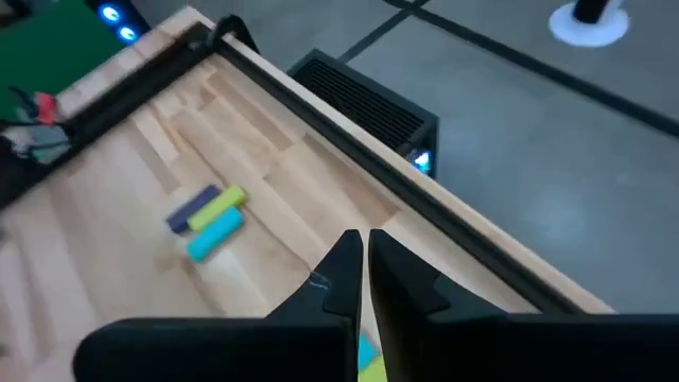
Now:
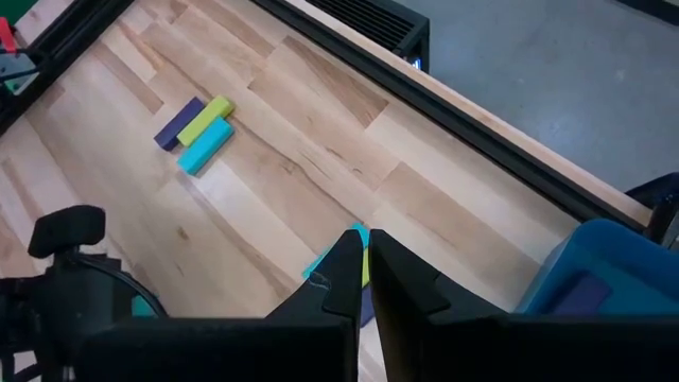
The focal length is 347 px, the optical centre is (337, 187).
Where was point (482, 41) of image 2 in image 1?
[487, 135]
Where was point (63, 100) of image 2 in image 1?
[84, 172]
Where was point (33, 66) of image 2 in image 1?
[65, 138]
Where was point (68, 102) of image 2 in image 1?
[89, 175]
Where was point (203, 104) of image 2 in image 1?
[218, 191]
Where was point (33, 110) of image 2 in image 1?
[53, 180]
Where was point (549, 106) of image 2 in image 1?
[553, 202]
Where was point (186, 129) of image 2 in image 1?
[197, 214]
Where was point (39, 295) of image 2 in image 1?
moved
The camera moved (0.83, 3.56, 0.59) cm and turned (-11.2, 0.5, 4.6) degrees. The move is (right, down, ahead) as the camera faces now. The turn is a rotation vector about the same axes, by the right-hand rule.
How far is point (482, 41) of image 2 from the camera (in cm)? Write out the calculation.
Match in image 1: (487, 135)
Lens distortion: small
With the camera's turn undone = (487, 135) rotated by (11.2, -0.5, -4.6) degrees = (484, 50)
Disparity in y = 50 - 41 = 9 px, too small to triangulate
Depth by eye: about 130.6 cm
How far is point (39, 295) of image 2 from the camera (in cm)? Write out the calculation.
Match in image 1: it moved, so can't triangulate
Depth by eye: about 26.1 cm
